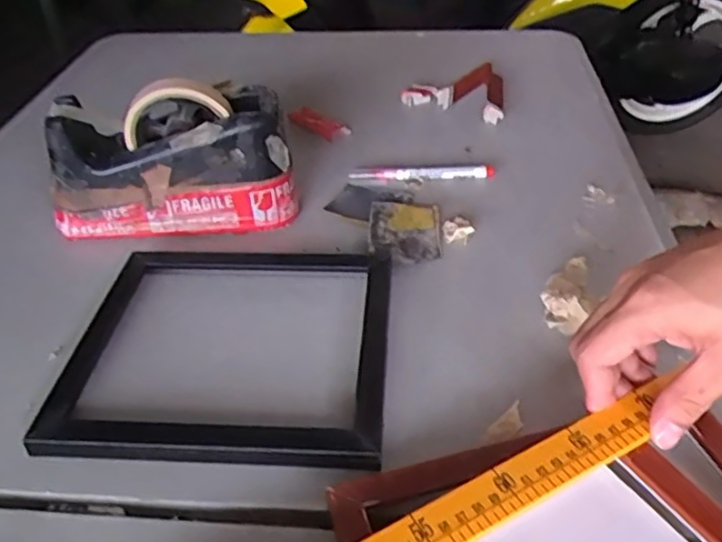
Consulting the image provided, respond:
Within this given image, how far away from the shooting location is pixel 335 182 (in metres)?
0.634

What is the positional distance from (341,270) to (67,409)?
0.220 meters

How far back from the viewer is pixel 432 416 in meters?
0.399

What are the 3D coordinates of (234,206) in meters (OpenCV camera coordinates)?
(-0.109, -0.055, 0.558)

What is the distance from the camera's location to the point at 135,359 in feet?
1.491

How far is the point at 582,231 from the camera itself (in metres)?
0.554

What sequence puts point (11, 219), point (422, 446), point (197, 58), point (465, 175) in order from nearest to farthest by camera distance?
point (422, 446) → point (11, 219) → point (465, 175) → point (197, 58)

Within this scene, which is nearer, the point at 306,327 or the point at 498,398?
the point at 498,398

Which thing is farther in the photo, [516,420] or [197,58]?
[197,58]

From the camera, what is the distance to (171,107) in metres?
0.533

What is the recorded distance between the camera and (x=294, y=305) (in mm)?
505

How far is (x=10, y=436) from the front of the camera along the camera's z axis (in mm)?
410

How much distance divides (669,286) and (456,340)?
16.8 centimetres

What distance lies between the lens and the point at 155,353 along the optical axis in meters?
0.463

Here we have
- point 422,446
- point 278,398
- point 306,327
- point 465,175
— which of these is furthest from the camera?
point 465,175

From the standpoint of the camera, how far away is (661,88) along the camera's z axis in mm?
1826

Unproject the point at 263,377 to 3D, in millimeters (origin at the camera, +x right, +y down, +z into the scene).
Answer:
(-67, 73, 444)

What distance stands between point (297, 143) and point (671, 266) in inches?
16.99

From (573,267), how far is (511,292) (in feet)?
0.169

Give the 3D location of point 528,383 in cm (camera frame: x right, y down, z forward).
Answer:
(10.8, 7.3, 42.1)

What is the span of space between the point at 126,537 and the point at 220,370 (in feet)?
0.429

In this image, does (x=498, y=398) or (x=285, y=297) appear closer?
(x=498, y=398)

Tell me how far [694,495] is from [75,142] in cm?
50.0
